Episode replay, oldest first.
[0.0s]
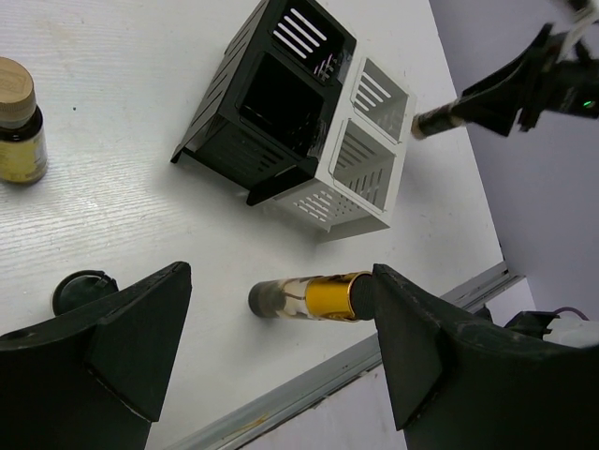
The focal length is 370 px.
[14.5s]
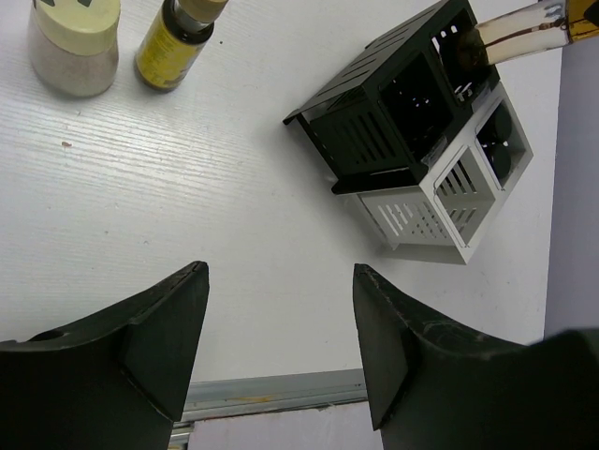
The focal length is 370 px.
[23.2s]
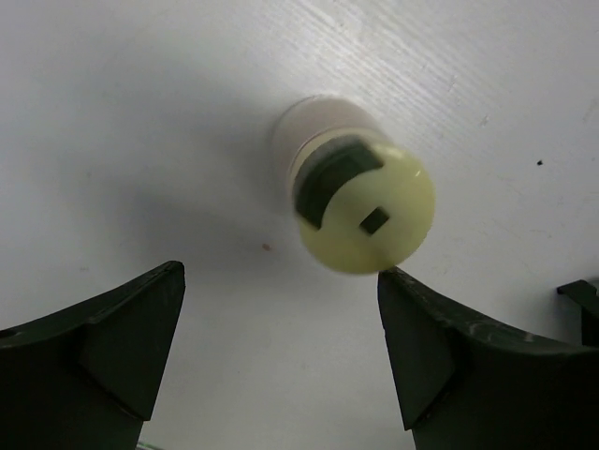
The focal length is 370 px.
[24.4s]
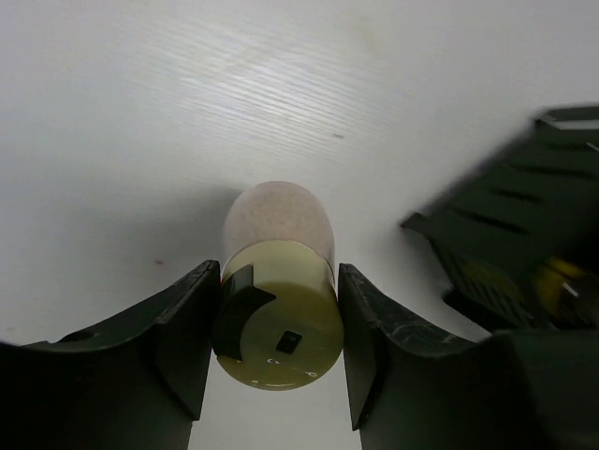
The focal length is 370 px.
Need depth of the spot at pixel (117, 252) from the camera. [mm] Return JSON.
{"result_mm": 286}
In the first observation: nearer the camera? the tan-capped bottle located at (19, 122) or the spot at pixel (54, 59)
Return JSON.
{"result": "tan-capped bottle located at (19, 122)"}
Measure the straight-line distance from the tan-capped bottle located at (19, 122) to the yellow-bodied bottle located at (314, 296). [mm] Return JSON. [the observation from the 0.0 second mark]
{"result_mm": 251}
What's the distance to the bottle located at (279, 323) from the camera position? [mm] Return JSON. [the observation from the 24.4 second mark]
{"result_mm": 122}
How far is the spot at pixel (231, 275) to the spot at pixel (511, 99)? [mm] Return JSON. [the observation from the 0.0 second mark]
{"result_mm": 381}
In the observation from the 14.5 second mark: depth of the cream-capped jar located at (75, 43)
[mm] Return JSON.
{"result_mm": 230}
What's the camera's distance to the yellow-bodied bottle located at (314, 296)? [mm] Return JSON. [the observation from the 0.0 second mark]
{"result_mm": 330}
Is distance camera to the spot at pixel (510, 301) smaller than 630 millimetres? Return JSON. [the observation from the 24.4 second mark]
{"result": true}
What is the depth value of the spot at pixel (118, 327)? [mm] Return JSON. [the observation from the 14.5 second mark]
{"result_mm": 80}
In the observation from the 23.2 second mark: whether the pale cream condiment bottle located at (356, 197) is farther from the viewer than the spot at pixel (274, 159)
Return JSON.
{"result": false}
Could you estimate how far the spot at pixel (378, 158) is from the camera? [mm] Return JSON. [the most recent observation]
{"result_mm": 324}
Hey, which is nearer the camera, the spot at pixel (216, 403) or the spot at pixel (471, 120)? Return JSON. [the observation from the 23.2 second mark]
{"result": "spot at pixel (471, 120)"}
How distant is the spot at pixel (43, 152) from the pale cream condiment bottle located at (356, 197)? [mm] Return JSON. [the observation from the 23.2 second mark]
{"result_mm": 193}
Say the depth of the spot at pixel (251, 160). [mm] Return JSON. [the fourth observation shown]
{"result_mm": 296}
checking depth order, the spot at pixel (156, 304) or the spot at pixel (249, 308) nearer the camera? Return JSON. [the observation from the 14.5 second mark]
{"result": "spot at pixel (156, 304)"}
